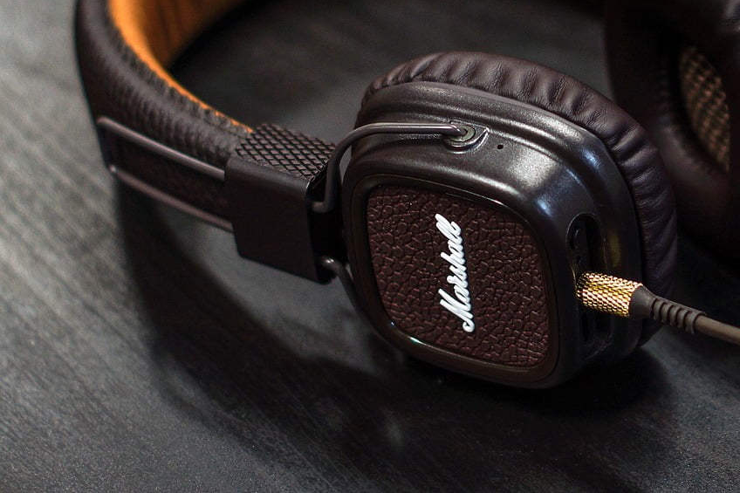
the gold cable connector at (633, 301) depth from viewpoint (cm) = 35.5
